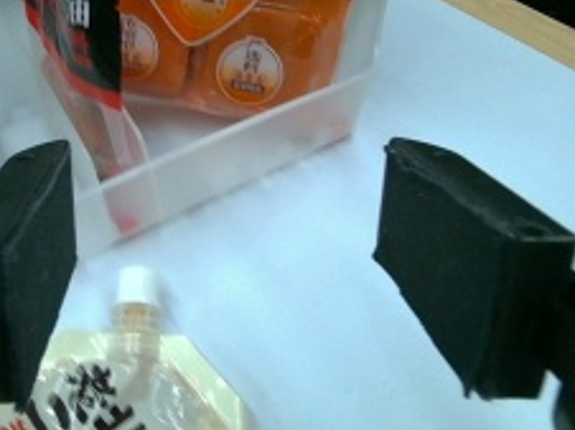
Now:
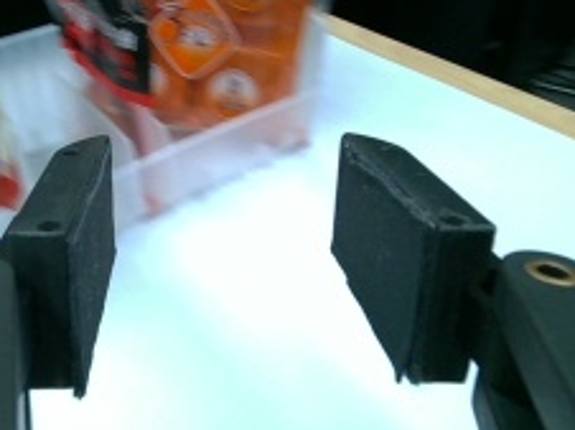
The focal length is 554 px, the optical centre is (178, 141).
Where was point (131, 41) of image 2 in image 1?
[83, 14]
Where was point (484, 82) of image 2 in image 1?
out of view
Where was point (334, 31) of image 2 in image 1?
out of view
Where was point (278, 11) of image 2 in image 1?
out of view
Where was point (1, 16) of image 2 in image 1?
out of view
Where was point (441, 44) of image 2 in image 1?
out of view
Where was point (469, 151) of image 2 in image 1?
[573, 163]
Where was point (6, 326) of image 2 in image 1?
on the gripper
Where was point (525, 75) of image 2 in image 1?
out of view
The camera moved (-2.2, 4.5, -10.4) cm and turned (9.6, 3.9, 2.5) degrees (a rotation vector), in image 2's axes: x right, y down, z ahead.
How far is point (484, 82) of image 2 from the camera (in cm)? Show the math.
In image 1: out of view, so can't triangulate
Depth by eye ≈ 51.8 cm
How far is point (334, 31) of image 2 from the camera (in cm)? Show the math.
In image 1: out of view, so can't triangulate
Depth by eye ≈ 63.7 cm
